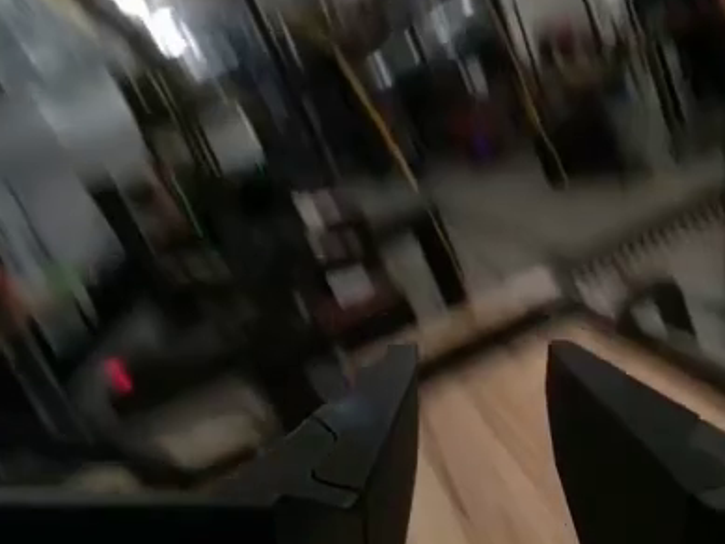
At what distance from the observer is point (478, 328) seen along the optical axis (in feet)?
2.67

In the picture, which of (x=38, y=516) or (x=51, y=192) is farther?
(x=51, y=192)

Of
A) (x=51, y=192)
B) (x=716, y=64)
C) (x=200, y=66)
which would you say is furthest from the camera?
(x=716, y=64)

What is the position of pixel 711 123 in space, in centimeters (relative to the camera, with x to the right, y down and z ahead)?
(245.5, -104.6, 407.5)

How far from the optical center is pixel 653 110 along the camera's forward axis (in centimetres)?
417.9

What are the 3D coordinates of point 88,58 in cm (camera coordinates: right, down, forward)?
(-143.6, -112.7, 333.6)

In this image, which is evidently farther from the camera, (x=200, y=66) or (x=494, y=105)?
(x=494, y=105)

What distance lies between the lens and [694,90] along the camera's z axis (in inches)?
159.29

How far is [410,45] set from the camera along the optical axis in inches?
170.63

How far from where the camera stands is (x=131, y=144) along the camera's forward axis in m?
3.44

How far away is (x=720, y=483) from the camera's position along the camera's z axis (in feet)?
0.19

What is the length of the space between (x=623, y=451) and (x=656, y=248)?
3.20 meters

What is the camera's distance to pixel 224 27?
120.45 inches

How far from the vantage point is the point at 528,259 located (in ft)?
10.98

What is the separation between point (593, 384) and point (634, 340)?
619 millimetres

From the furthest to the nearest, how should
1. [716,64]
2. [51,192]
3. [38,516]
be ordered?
[716,64], [51,192], [38,516]

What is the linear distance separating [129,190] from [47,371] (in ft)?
3.35

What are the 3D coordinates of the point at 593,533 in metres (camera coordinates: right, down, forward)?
(0.032, 0.037, 0.083)

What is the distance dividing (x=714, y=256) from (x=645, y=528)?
2960mm

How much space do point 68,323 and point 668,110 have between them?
160.03 inches

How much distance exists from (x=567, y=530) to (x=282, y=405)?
13.79 inches

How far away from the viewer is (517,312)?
0.81 meters

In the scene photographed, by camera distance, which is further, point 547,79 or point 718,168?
point 547,79
